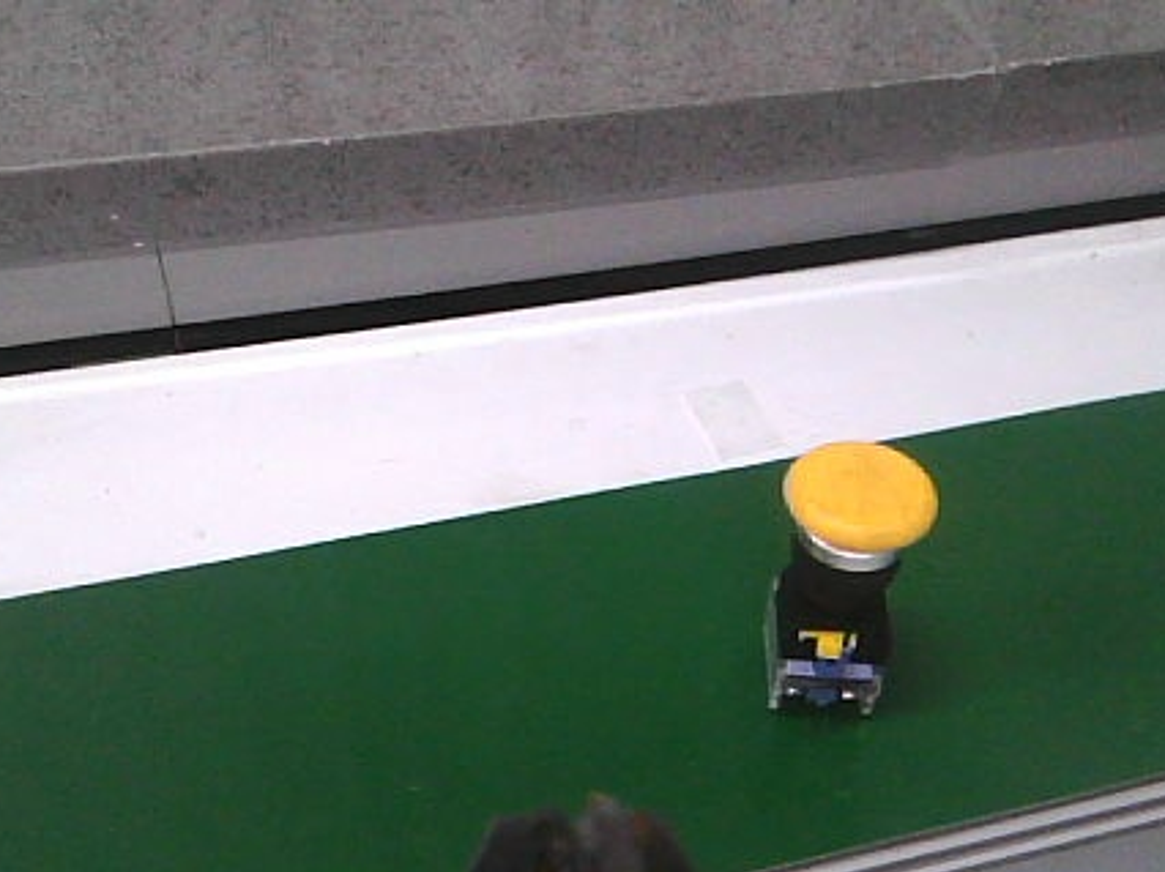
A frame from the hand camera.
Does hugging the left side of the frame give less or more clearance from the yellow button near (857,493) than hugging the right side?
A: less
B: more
B: more

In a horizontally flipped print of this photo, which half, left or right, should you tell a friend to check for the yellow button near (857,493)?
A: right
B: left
B: left

